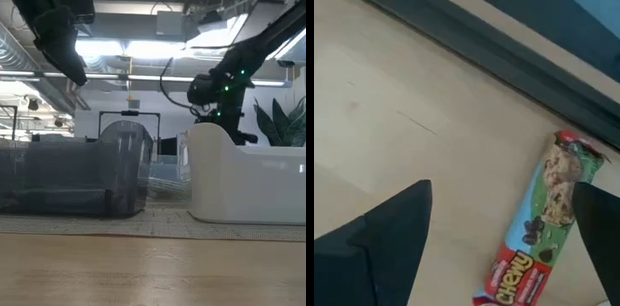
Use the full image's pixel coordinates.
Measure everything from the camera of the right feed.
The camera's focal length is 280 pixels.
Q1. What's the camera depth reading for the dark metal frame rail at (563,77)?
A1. The camera sees the dark metal frame rail at (563,77) at a depth of 0.159 m.

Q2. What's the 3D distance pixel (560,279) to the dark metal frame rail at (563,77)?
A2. The actual distance between pixel (560,279) and the dark metal frame rail at (563,77) is close to 0.129 m.

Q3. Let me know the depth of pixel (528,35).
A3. The camera sees pixel (528,35) at a depth of 0.167 m.

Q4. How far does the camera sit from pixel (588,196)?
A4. Seen from the camera, pixel (588,196) lies at a depth of 0.093 m.

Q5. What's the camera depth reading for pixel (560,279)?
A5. The picture puts pixel (560,279) at a depth of 0.178 m.

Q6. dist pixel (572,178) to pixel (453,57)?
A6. Straight-line distance, pixel (572,178) to pixel (453,57): 0.105 m.

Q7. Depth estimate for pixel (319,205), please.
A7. Relative to the camera, pixel (319,205) sits at a depth of 0.177 m.

